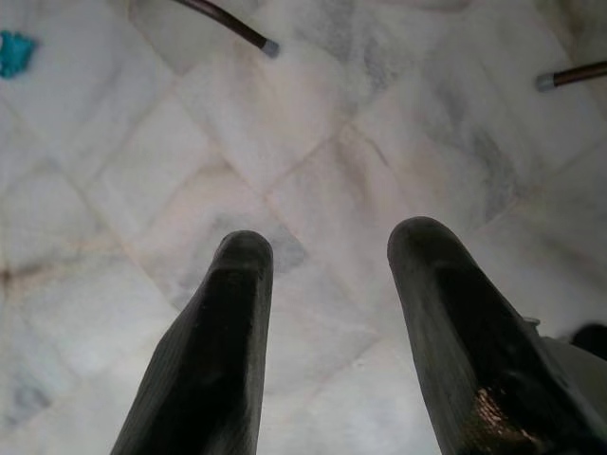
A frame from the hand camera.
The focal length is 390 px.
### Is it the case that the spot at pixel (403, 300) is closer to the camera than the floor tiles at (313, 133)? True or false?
True

